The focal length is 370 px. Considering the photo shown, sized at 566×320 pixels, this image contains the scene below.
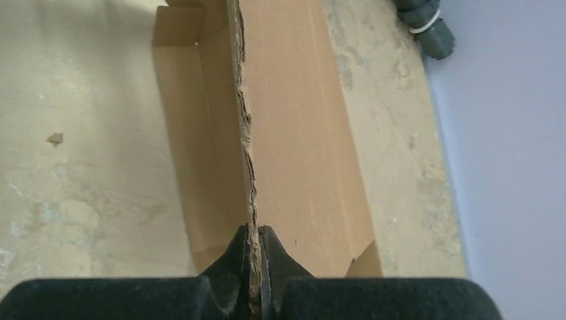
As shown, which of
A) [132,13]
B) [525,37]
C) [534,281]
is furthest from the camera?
[534,281]

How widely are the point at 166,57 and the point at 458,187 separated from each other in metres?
0.554

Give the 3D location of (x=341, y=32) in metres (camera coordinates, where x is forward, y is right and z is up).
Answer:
(0.594, 0.092, 0.205)

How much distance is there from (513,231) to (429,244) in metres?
0.138

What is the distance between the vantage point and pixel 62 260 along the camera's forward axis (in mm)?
369

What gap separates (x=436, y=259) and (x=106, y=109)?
1.856ft

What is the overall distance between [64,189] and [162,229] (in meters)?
0.114

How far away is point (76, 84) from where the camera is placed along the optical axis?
39.2 centimetres

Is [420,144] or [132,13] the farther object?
[420,144]

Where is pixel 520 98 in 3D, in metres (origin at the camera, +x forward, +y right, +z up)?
(0.598, 0.372, 0.097)

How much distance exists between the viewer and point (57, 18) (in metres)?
0.388

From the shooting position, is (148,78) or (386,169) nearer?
(148,78)

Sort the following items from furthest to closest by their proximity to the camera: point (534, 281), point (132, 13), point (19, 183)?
1. point (534, 281)
2. point (132, 13)
3. point (19, 183)

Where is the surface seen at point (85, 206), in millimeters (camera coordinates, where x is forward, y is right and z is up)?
(385, -212, -50)

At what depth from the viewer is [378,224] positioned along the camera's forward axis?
589 mm

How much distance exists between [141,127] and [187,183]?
3.35 inches

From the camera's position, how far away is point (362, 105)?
1.967 feet

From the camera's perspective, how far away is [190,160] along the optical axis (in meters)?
0.449

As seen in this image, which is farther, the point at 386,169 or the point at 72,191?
the point at 386,169

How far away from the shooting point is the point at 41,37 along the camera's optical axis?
1.243 ft

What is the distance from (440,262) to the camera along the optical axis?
0.650 metres

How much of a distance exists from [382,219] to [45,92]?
0.491 metres

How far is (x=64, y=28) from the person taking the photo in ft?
1.282
